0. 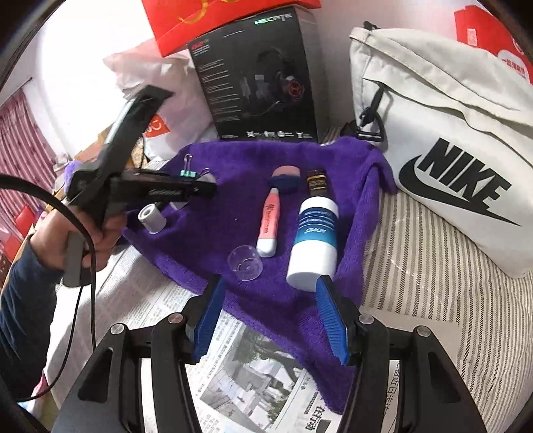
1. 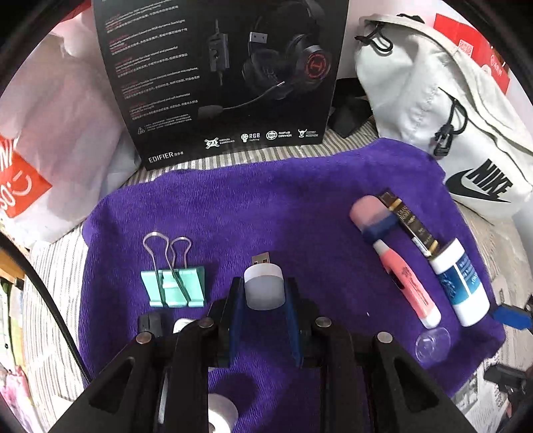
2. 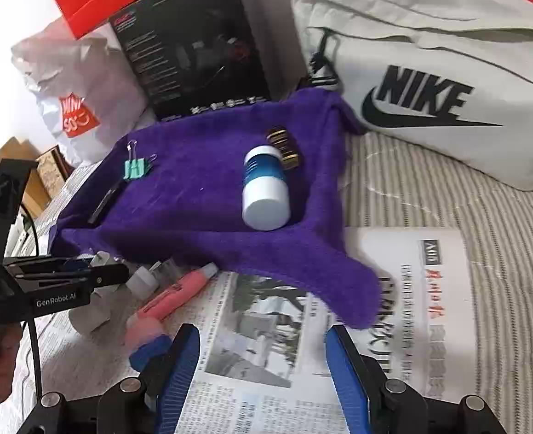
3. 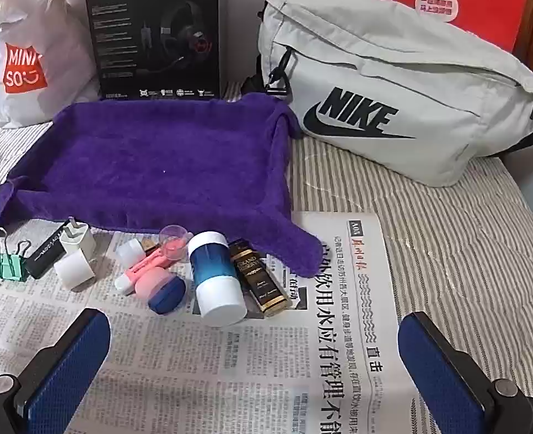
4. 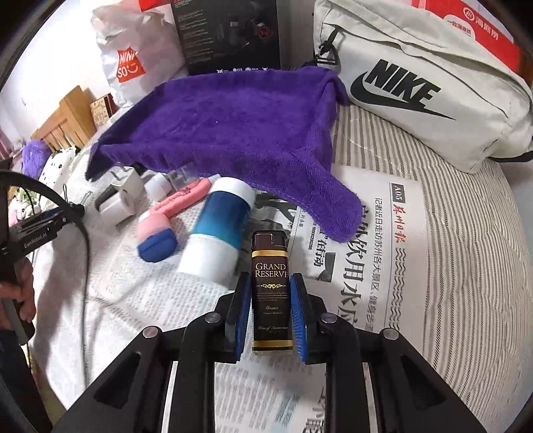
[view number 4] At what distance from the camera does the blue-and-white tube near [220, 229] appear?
Around 12.5 centimeters.
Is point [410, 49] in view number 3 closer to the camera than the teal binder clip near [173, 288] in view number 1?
Nope.
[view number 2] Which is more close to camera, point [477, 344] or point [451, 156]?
Point [477, 344].
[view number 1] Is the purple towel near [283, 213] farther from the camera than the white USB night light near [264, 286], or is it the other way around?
The purple towel.
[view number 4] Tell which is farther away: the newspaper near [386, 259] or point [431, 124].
Point [431, 124].
